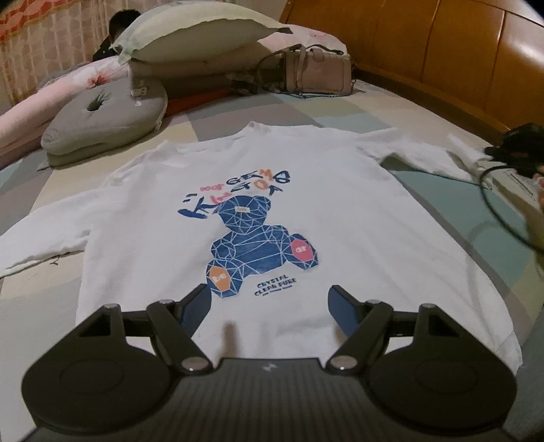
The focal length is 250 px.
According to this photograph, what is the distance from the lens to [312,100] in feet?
1.968

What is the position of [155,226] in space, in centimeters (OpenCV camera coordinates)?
(-13.1, -0.3, 27.0)

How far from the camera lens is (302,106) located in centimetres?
56.5

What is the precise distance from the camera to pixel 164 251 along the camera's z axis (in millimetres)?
240

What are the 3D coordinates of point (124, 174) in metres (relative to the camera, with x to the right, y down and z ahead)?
(-0.216, -0.082, 0.327)

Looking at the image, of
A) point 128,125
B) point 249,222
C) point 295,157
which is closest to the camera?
point 249,222

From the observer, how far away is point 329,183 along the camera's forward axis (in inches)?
12.49

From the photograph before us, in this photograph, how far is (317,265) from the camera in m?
0.227

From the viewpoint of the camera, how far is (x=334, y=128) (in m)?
0.438

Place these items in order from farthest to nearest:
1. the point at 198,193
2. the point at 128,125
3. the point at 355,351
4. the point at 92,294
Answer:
the point at 128,125
the point at 198,193
the point at 92,294
the point at 355,351

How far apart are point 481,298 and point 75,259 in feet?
1.487

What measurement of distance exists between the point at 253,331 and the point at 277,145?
0.983 feet

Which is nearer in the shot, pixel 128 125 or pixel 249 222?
pixel 249 222

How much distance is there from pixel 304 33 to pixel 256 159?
0.750m

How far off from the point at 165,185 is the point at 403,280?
31.3 cm

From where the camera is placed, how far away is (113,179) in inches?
12.76

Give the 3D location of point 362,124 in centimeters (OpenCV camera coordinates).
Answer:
(20.1, -22.9, 49.3)

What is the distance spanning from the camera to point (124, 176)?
32.6cm

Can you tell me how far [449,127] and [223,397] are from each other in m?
0.791

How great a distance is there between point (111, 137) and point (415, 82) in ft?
2.992

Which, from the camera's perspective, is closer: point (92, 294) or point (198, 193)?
point (92, 294)

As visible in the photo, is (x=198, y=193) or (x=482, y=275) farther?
(x=198, y=193)

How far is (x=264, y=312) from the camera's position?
0.636 ft
